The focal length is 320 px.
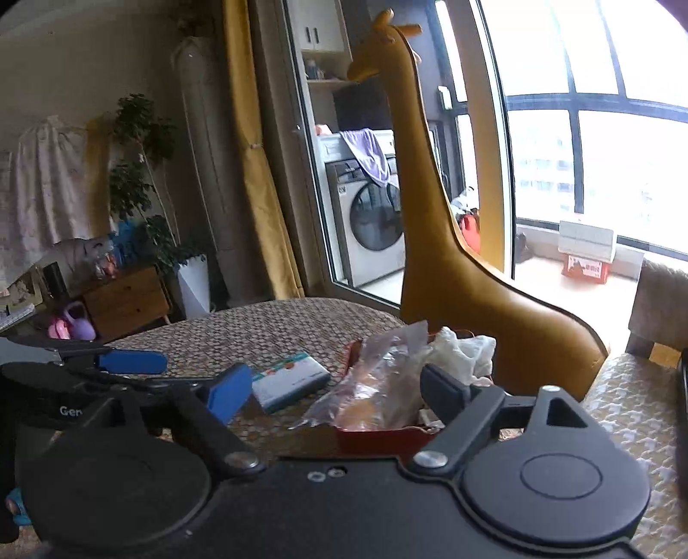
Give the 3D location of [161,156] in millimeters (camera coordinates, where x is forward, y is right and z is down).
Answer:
(1590, -1068, -829)

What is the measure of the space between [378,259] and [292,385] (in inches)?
68.18

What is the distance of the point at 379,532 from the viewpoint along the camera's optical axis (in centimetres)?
3.9

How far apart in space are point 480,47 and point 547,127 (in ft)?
5.193

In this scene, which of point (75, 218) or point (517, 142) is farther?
point (517, 142)

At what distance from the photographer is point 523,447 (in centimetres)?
5.5

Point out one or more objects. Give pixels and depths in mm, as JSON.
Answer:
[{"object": "tissue pack", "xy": [288, 381], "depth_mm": 461}, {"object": "potted plant", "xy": [142, 172], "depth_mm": 1561}, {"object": "cloth", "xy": [465, 353], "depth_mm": 314}, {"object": "red box", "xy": [379, 437], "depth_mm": 296}, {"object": "wooden cabinet", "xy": [125, 297], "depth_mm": 1566}, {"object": "bag", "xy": [379, 379], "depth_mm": 361}]

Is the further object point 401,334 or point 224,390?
point 401,334

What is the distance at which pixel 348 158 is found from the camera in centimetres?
182.3

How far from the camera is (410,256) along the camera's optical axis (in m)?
0.897

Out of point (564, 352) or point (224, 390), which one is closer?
point (224, 390)

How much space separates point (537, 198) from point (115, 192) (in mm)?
2866

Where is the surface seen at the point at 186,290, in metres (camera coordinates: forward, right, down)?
(1.788, -0.918, -0.017)

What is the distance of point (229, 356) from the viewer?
59.4 centimetres

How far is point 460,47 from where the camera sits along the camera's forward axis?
2.249 ft

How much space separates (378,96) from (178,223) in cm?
163.7

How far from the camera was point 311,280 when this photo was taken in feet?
6.221

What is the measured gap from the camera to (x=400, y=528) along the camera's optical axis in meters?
0.040
